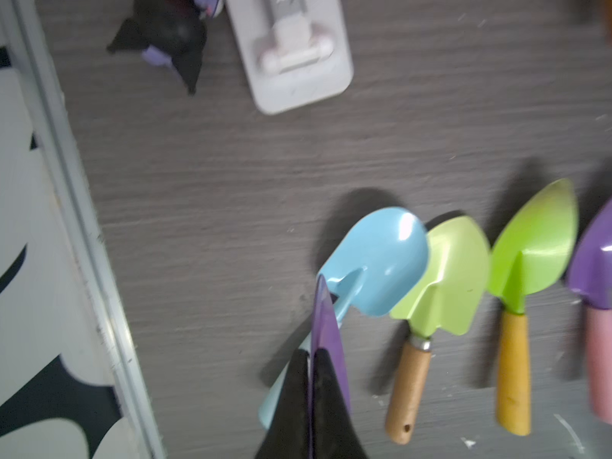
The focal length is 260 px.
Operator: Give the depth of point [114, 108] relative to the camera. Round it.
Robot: Maybe 17 centimeters.
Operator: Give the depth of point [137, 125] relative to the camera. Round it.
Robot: Maybe 17 centimeters.
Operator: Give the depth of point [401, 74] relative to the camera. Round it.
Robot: Maybe 18 centimeters.
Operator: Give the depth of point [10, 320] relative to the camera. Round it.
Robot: Maybe 22 centimeters.
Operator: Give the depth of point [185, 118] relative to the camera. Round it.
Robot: Maybe 17 centimeters.
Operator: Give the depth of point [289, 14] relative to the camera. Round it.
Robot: Maybe 14 centimeters.
